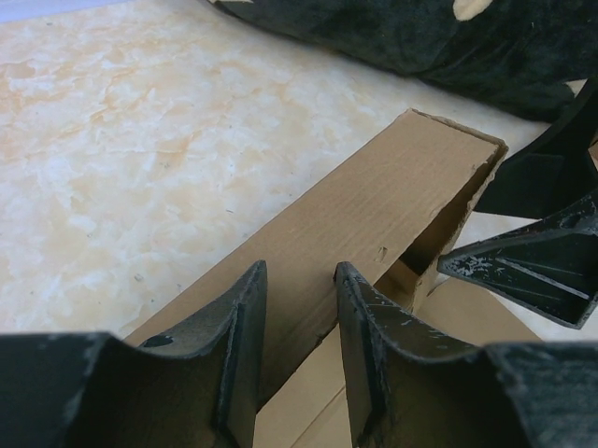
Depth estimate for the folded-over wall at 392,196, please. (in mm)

185

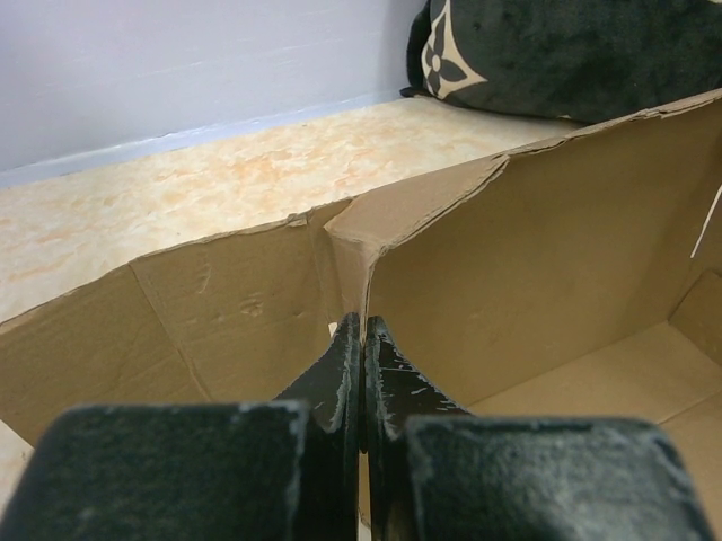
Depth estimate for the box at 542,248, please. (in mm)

222

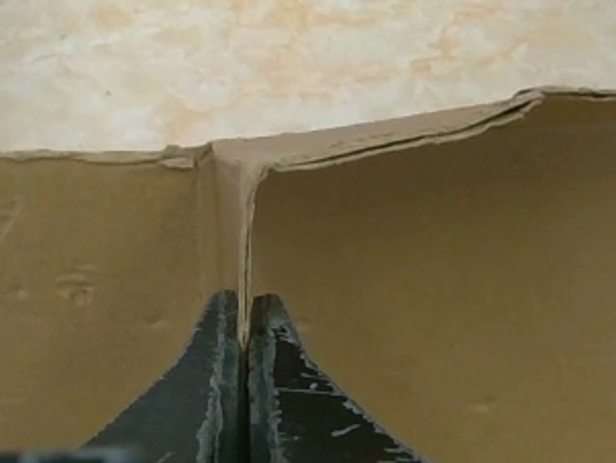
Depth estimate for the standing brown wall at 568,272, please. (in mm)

223

